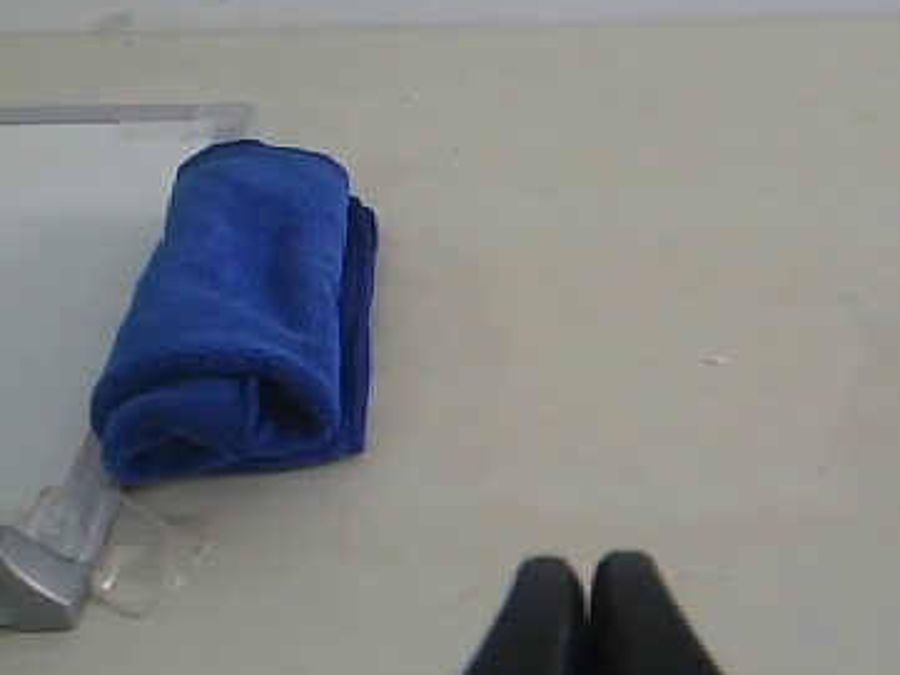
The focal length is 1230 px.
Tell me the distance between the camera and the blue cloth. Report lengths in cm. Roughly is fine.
36 centimeters
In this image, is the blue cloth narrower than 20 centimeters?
yes
